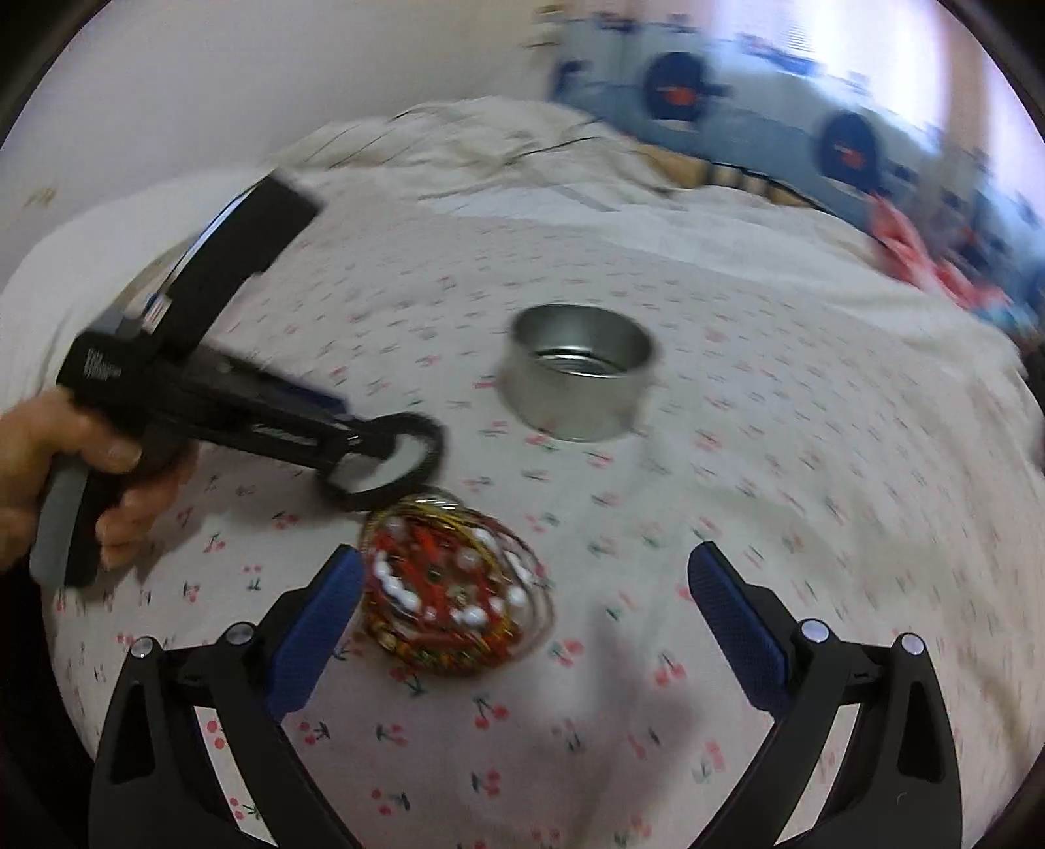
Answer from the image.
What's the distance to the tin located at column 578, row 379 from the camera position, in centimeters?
22.0 cm
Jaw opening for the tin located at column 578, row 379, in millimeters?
88 mm
